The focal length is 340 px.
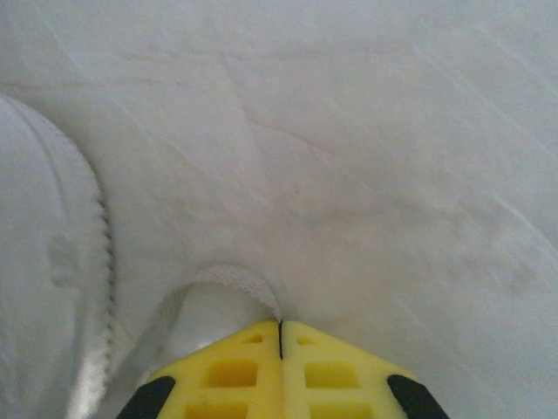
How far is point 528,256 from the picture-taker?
79 millimetres

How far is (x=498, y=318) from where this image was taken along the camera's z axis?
82mm

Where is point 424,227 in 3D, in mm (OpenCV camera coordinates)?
(36, 4, 83)

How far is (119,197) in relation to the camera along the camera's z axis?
3.93 inches

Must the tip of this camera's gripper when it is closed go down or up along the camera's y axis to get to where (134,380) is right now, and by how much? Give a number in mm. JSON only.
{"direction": "down", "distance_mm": 19}

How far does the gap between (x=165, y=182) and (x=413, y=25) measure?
0.074m

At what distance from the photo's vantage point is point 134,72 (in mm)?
93

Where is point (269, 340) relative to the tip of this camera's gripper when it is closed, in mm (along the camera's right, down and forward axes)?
(-3, -5, -14)

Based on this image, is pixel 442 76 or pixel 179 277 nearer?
pixel 442 76

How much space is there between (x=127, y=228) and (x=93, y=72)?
45 millimetres

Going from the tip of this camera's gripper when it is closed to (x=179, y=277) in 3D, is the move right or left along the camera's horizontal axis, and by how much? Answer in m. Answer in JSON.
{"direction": "left", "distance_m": 0.029}

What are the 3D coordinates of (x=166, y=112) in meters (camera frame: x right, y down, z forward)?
(-0.029, -0.027, 0.093)

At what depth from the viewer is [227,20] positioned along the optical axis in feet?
0.283

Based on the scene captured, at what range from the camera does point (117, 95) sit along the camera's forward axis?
9.5 cm

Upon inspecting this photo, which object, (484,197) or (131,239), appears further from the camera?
(131,239)

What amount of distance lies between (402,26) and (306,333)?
7.5cm

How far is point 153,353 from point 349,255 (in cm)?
6.7

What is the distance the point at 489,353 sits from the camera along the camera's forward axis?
0.084m

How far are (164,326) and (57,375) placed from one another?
0.029m

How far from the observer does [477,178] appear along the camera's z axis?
79mm

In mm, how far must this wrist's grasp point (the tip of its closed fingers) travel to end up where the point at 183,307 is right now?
30

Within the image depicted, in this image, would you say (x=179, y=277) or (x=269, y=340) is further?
(x=179, y=277)

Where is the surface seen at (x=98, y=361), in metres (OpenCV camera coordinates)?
(-0.053, 0.045, 0.102)

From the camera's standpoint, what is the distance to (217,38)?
0.087 meters
